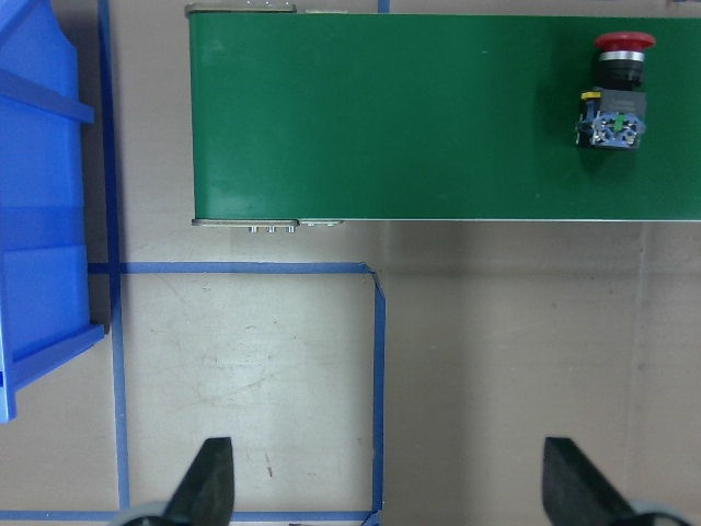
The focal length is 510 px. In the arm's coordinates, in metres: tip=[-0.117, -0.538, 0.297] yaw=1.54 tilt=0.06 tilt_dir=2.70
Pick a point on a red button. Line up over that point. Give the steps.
Red button: at (616, 92)
Where the gripper would land: (362, 307)
Gap right in the image ~ 0.184 m
Gap up in the image ~ 0.166 m
Image right, in the arm's axes = (cos(yaw), sin(yaw)) = (cos(1.54), sin(1.54)) = (0.031, 1.000)
Image up, in the arm's axes = (-sin(yaw), cos(yaw)) = (-1.000, 0.031)
Move = gap right * image right + gap up * image up = 0.184 * (0.031, 1.000) + 0.166 * (-1.000, 0.031) = (-0.160, 0.189) m
New position = tip + move = (-0.117, -0.538) + (-0.160, 0.189) = (-0.277, -0.349) m
Length of the move = sqrt((-0.160)**2 + 0.189**2) = 0.248 m
Already lined up (within 0.02 m)? 0.248 >= 0.02, so no
